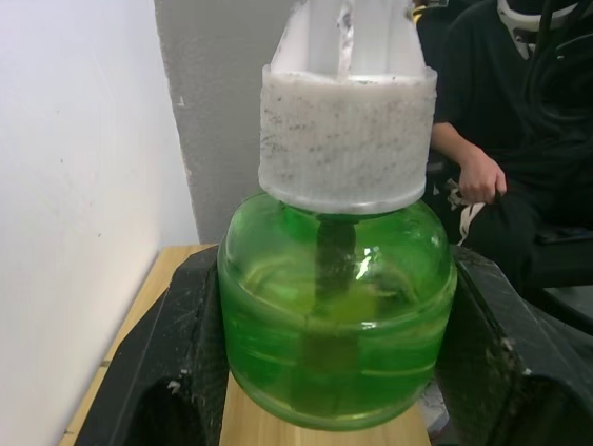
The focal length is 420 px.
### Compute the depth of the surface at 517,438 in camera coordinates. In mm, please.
Roughly 61 mm.

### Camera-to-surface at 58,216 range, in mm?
Roughly 355 mm.

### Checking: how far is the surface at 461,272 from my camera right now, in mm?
Roughly 74 mm.

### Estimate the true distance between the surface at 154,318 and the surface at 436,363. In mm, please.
Roughly 53 mm.

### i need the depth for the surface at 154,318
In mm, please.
Roughly 66 mm.

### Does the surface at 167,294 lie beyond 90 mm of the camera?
No.

